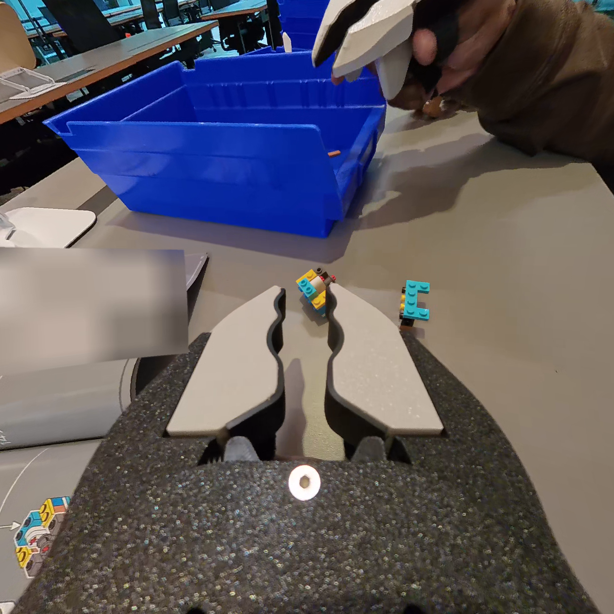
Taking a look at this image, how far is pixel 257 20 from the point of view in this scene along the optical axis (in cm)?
320.4

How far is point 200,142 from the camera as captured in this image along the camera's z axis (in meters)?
0.21

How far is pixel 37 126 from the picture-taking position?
1.42 m

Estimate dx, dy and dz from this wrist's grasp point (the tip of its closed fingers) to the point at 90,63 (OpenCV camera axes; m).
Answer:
(-1.350, -1.514, 1.465)

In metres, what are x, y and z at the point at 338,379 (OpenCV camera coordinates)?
(0.009, 0.021, 0.076)

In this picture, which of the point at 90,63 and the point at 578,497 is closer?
the point at 578,497

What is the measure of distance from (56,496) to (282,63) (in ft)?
1.46

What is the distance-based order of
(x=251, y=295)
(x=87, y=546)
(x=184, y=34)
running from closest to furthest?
(x=87, y=546) < (x=251, y=295) < (x=184, y=34)

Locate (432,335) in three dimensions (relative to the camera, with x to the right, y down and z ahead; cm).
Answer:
(8.9, 2.0, 18.2)

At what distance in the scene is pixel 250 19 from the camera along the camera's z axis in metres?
3.25

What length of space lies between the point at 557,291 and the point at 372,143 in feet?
0.74

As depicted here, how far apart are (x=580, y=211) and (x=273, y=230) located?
0.957ft

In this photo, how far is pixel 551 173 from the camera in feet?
0.91

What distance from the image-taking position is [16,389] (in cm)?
15.5

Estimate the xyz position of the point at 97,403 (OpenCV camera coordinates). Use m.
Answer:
(-0.120, 0.055, 0.147)

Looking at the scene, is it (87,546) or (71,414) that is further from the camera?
(71,414)

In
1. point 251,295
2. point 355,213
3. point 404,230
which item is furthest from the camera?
point 355,213

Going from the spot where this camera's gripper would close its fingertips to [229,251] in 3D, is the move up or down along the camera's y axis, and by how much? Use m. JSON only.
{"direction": "up", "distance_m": 0.047}

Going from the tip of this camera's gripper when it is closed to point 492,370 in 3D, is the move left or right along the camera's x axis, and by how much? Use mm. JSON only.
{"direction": "right", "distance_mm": 119}

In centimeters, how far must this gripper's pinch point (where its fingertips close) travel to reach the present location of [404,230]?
15.8

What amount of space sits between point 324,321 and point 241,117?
35.3 cm

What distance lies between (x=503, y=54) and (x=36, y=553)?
466mm

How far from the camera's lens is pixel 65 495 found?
12.9 centimetres

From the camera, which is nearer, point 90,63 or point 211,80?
point 211,80

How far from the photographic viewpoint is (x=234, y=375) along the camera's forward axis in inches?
3.04

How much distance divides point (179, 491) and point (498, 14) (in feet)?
1.16

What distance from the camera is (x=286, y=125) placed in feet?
0.58
